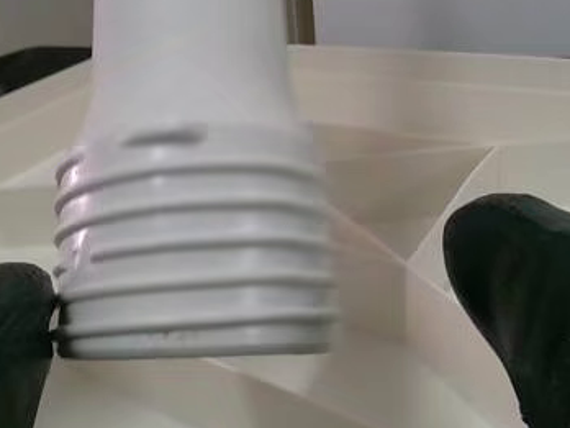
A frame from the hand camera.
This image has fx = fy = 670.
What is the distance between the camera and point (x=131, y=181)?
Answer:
0.089 m
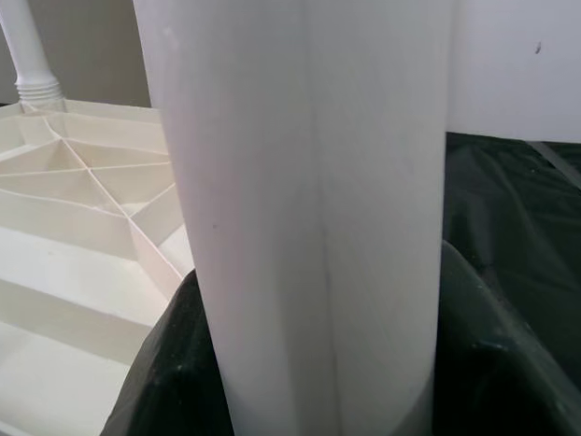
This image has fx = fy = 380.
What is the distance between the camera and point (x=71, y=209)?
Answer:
0.209 m
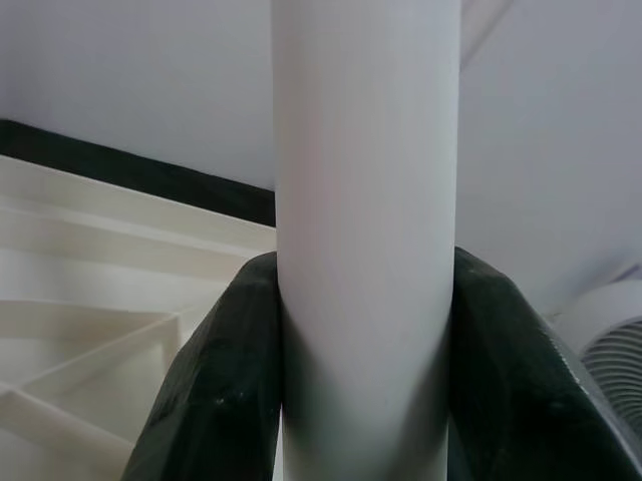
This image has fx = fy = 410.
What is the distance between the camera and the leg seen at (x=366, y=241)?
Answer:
0.066 m
